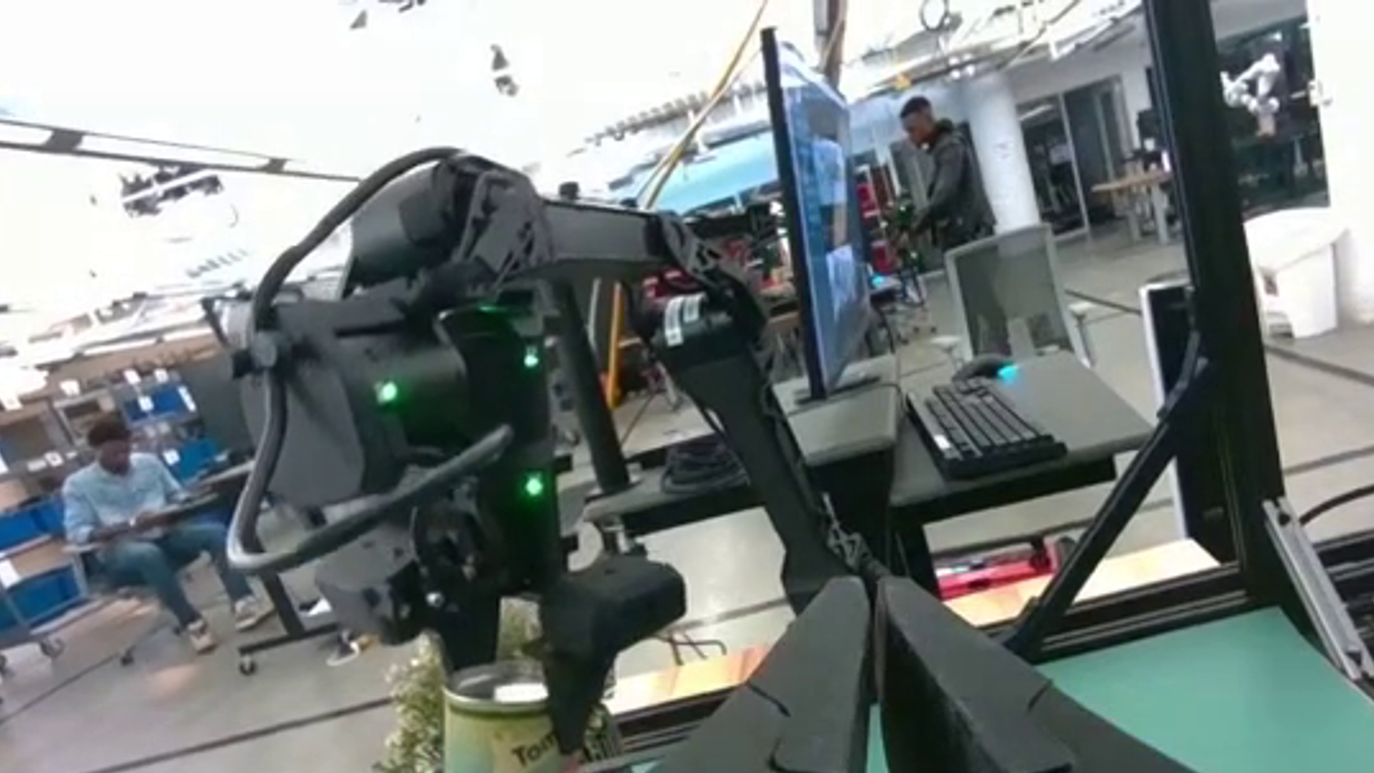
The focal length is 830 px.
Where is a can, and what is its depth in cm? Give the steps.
Location: (500, 746)
Edges: (446, 721), (551, 721)
Span in pixels = 551 - 446 = 105 px
Actual span ≈ 5.4 cm
Depth = focal length * actual span / span in pixels = 830 * 5.4 / 105 = 42.7 cm
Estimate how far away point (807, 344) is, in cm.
108.6
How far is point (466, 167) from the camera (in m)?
0.359
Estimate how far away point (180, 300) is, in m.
4.527
